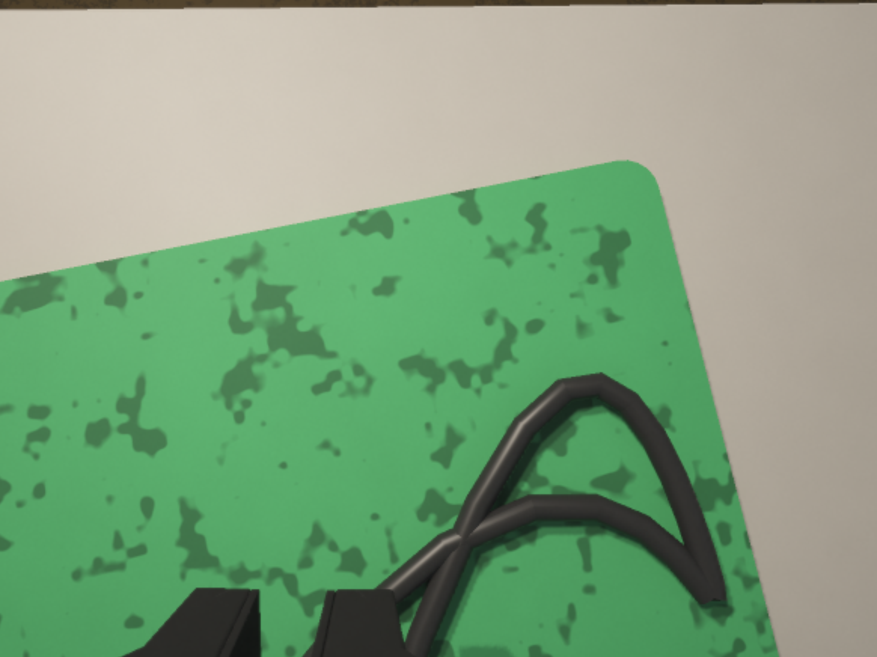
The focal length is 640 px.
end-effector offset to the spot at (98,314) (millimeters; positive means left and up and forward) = 60, 48, 63
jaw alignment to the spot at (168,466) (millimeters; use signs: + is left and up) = 40, 11
